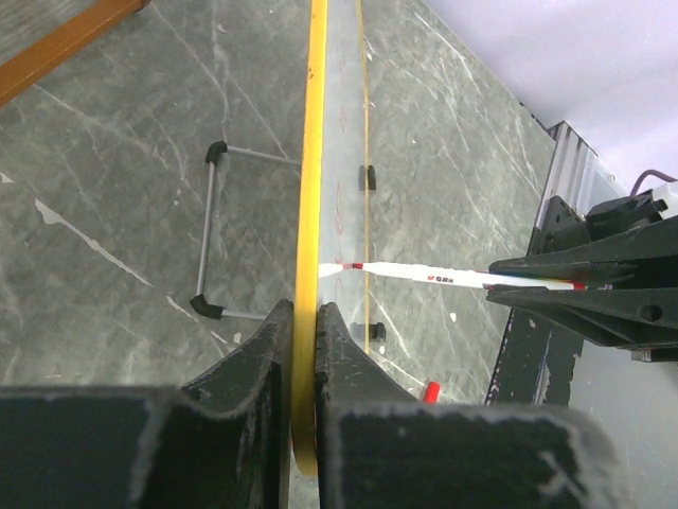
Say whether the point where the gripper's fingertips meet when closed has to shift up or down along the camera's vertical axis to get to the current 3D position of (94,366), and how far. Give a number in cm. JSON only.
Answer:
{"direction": "down", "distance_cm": 5.8}

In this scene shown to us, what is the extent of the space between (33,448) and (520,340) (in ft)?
1.856

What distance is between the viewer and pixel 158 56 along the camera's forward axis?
1.344 feet

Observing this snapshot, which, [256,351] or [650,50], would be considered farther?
[650,50]

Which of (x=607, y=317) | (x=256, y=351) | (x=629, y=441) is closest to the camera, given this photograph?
(x=256, y=351)

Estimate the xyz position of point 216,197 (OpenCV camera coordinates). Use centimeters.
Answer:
(-10.7, -4.9, 39.5)

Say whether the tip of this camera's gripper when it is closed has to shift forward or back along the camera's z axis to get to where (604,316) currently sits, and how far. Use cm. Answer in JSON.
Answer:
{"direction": "forward", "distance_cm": 10.1}

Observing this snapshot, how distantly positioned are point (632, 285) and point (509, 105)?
0.542m

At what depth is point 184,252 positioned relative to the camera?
36.4cm

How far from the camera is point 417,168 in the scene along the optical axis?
0.551 m

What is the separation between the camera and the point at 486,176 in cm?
61.9

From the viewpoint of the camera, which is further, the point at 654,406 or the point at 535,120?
the point at 535,120

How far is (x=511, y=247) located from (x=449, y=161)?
13.7 centimetres

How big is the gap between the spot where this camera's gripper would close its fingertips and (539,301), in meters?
0.157

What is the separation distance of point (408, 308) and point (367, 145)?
0.186m

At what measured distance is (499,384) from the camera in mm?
498

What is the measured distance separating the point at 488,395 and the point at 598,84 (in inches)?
21.27

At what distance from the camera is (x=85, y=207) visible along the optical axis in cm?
33.5

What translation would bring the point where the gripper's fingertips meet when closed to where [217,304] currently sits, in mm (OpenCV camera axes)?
(-88, 22, 215)

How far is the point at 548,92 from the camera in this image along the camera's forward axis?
76.6cm

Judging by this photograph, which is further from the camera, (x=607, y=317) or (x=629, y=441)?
(x=629, y=441)

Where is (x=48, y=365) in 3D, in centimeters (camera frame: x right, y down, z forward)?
(-19.0, 7.2, 29.0)

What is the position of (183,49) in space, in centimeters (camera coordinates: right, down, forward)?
(-14.7, -19.4, 42.7)

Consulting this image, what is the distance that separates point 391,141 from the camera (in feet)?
1.777

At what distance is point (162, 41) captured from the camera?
0.418m

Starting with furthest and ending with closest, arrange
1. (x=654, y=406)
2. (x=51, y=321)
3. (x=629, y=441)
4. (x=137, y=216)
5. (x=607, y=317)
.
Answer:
(x=654, y=406) > (x=629, y=441) > (x=137, y=216) > (x=51, y=321) > (x=607, y=317)

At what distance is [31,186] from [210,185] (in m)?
0.133
